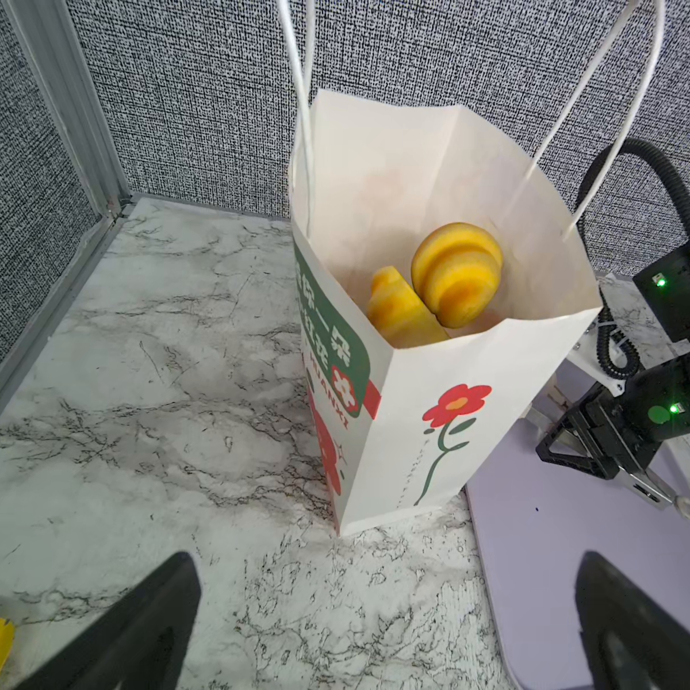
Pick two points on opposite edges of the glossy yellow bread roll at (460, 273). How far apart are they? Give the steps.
Actual span: about 5.6 cm
Edges: (429, 235), (487, 305)
Apparent span = sqrt((487 - 429)^2 + (305 - 235)^2) = 91 px
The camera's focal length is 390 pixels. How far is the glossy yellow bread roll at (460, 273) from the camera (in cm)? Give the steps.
Distance from the camera = focal length * actual span / apparent span = 390 * 5.6 / 91 = 24.0 cm
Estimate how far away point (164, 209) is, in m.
0.544
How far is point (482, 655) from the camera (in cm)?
31.7
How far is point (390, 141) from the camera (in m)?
0.285
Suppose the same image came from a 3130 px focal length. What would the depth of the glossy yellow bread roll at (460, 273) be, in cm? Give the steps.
Distance from the camera = focal length * actual span / apparent span = 3130 * 5.6 / 91 = 192.6 cm
